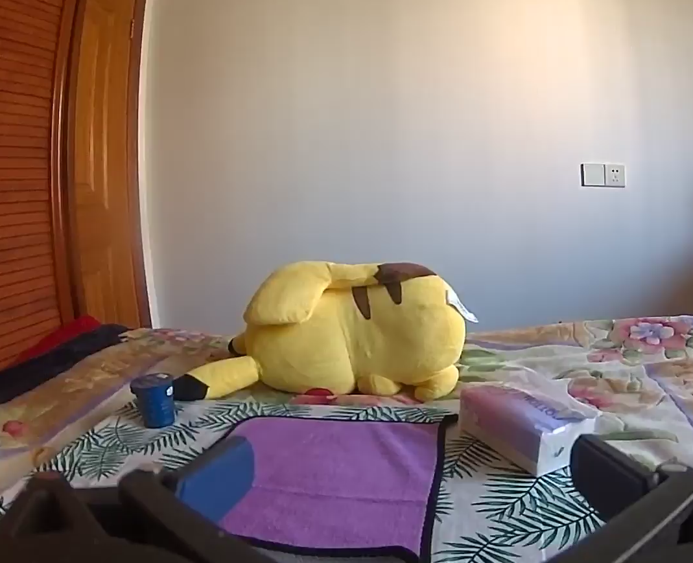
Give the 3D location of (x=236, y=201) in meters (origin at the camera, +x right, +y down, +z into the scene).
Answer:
(-0.453, -0.329, 1.925)

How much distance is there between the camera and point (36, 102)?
2.915 feet

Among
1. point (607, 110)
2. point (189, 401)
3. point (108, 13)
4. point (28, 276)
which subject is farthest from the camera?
point (108, 13)

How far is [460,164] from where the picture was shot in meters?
1.677

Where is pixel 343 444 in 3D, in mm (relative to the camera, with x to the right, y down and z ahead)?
(-6, 193, 550)

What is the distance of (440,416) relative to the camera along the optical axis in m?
0.618

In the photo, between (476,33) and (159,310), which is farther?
(159,310)

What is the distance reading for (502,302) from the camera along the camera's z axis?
170.3 cm

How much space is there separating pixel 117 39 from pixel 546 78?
179.6cm

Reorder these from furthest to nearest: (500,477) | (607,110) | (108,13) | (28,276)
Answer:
(108,13)
(607,110)
(28,276)
(500,477)

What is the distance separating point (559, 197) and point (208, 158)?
1403mm

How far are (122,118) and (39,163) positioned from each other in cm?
108.3

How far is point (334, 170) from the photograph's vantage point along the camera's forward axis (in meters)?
1.803

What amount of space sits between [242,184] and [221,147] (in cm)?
19.4

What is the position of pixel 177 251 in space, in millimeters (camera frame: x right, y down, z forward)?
(-748, -144, 2036)

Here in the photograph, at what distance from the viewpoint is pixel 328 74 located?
1.752 meters

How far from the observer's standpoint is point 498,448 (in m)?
0.500

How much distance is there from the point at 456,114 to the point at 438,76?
6.47 inches

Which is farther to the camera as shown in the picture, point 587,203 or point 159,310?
point 159,310

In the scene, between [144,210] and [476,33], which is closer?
[476,33]

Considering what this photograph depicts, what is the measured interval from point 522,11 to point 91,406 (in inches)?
71.72

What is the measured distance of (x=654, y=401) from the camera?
1.988 feet

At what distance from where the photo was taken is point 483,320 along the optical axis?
5.679 feet
